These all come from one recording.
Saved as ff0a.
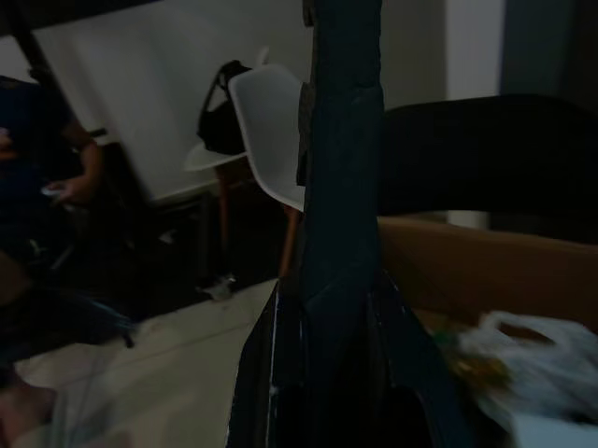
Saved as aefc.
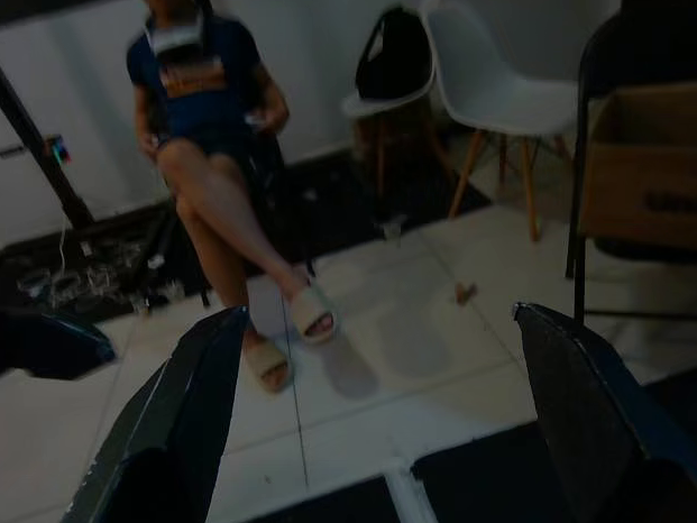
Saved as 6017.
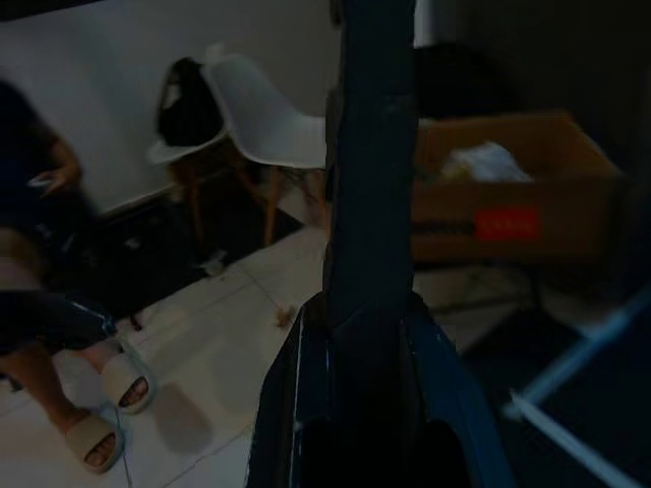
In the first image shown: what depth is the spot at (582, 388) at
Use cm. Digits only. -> 31
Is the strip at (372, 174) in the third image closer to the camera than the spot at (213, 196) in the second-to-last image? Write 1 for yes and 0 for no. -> 1
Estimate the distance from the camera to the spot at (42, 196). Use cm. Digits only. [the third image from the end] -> 103
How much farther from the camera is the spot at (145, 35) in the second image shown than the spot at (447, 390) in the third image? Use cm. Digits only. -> 122
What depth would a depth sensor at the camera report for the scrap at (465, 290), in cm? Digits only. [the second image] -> 123
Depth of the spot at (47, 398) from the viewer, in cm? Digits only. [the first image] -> 82
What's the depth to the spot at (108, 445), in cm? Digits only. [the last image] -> 95
